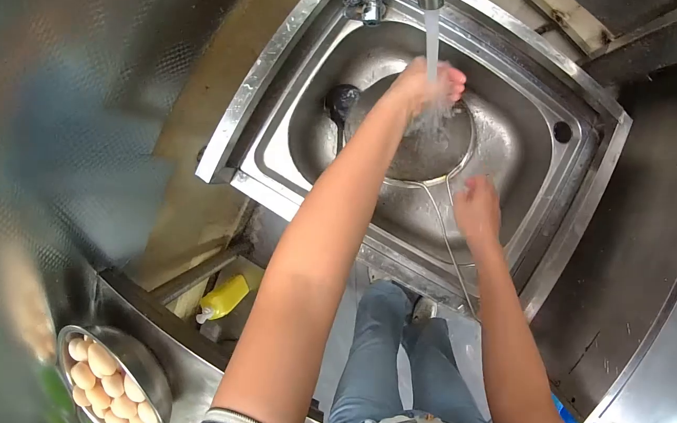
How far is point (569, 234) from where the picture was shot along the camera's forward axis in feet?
1.287

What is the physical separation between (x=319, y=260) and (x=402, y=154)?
294 millimetres

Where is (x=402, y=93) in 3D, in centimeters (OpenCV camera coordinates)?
(6.5, -12.8, 32.7)

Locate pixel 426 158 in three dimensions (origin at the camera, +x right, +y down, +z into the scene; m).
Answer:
(0.140, -0.088, 0.504)

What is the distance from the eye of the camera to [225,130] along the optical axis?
43.1 cm

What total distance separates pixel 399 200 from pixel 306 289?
0.415 m

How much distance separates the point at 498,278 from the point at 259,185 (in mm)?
377

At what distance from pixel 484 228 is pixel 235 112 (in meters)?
0.374

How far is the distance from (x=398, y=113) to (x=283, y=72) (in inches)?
8.95

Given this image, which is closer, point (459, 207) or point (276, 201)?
point (459, 207)

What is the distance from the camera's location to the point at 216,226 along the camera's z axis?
100.1cm

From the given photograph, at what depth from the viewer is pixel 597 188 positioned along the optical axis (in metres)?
0.373

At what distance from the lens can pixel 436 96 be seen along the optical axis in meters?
0.359

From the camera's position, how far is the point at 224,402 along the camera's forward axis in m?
0.190

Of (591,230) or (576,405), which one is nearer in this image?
(576,405)

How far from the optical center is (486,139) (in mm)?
614

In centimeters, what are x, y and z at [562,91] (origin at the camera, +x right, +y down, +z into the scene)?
(37.7, -21.9, 43.4)

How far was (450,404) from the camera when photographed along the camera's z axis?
0.524m

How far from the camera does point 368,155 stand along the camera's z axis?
12.07 inches

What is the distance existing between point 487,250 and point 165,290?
26.32 inches
